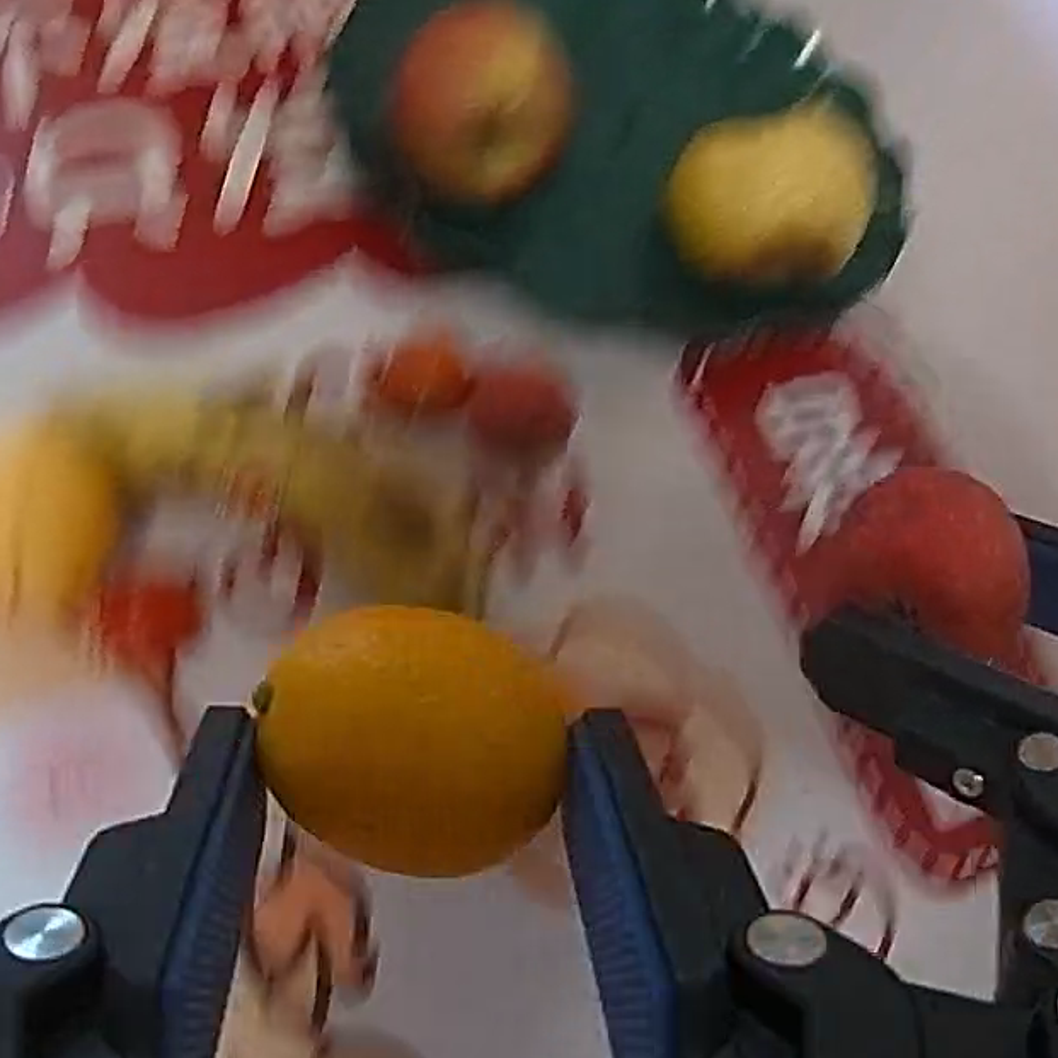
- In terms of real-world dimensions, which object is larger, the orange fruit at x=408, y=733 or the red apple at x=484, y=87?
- The red apple.
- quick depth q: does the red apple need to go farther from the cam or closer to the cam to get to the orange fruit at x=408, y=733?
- Closer.
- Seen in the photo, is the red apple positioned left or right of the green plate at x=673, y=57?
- Left.
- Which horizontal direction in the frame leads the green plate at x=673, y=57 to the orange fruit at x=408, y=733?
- Left.
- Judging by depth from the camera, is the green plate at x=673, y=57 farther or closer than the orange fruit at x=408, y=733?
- Farther.
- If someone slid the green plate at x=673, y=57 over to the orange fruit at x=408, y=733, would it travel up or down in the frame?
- Down.
